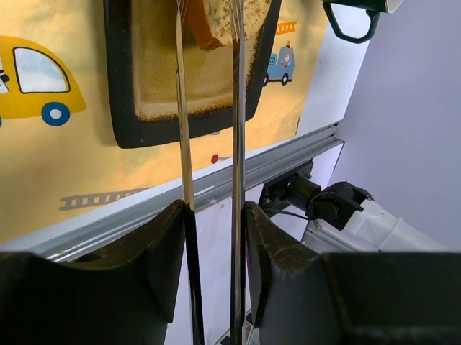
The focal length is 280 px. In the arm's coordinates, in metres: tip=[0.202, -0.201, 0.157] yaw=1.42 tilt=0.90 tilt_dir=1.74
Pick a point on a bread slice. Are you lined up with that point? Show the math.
Bread slice: pixel (207, 16)
Where the gripper would land if lowered straight down: (81, 128)
Gap right in the image ~ 0.086 m
Gap up in the image ~ 0.075 m
Image right, in the arm's axes = (cos(yaw), sin(yaw)) = (cos(1.42), sin(1.42)) = (0.150, 0.989)
Image up, in the arm's axes = (-sin(yaw), cos(yaw)) = (-0.989, 0.150)
Move = gap right * image right + gap up * image up = 0.086 * (0.150, 0.989) + 0.075 * (-0.989, 0.150) = (-0.061, 0.096) m
Goal = tip + move = (0.202, -0.201) + (-0.061, 0.096) = (0.141, -0.105) m
Distance to move = sqrt((-0.061)**2 + 0.096**2) = 0.114 m
Lined up (within 0.02 m)? 0.114 >= 0.02, so no
